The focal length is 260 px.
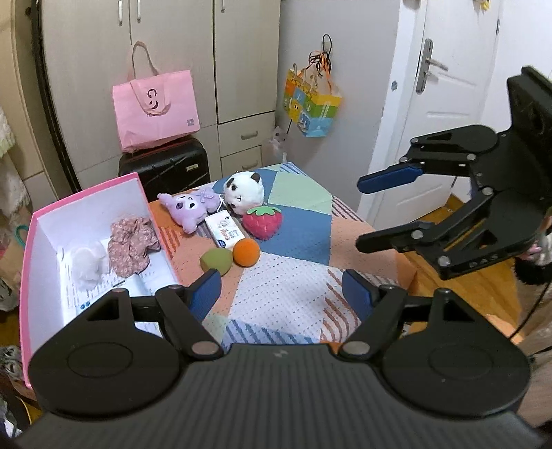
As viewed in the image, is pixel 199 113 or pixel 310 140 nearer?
pixel 199 113

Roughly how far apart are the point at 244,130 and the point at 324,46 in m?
0.581

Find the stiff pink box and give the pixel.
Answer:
(26,276)

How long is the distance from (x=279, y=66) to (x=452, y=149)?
1.193m

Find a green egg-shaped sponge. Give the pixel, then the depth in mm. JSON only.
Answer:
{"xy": [215, 261], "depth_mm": 337}

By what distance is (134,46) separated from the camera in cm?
68.6

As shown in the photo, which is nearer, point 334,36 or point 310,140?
point 334,36

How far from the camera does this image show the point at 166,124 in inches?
33.02

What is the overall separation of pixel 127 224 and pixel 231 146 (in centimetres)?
97.2

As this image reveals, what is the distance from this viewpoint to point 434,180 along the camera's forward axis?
124.1 cm

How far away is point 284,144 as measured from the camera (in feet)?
4.304

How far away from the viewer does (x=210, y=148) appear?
1.185 meters

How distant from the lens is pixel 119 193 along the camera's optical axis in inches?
13.89

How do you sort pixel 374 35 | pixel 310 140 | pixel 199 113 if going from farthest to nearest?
1. pixel 310 140
2. pixel 199 113
3. pixel 374 35

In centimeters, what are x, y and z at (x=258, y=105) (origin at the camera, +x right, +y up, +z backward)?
(-10.3, 54.1, -120.6)

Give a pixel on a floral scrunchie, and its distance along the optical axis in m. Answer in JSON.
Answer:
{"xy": [132, 241], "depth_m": 0.343}

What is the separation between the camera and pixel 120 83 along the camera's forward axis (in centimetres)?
74.2

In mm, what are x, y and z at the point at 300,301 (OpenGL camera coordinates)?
(29, -117, -330)

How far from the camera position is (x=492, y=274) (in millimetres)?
1122

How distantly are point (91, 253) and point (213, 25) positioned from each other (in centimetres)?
97.8
